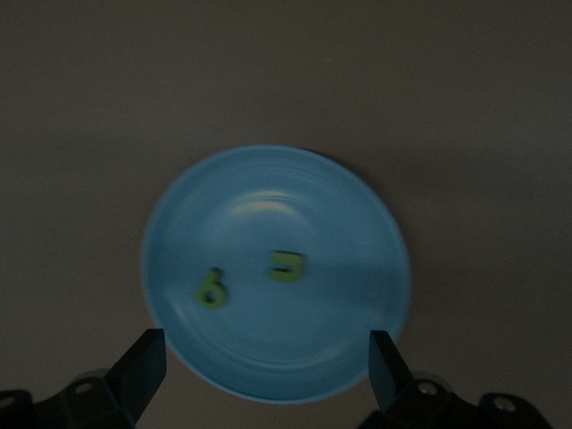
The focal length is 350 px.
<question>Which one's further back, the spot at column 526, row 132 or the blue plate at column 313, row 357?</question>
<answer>the blue plate at column 313, row 357</answer>
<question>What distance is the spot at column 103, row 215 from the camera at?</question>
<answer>approx. 11.6 inches</answer>
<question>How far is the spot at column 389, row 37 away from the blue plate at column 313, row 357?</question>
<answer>approx. 9.6 inches</answer>
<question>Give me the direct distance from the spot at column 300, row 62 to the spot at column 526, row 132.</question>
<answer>approx. 6.5 inches</answer>
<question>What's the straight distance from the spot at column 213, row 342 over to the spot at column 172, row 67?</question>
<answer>approx. 8.7 inches</answer>
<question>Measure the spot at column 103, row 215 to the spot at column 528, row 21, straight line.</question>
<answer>approx. 13.6 inches</answer>
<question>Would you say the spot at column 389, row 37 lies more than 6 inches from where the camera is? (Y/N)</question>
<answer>Y</answer>
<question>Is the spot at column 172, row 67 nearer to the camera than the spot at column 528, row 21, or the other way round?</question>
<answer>the spot at column 528, row 21</answer>
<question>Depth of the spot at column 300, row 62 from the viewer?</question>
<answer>approx. 9.9 inches</answer>
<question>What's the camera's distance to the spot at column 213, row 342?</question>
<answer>approx. 11.2 inches</answer>
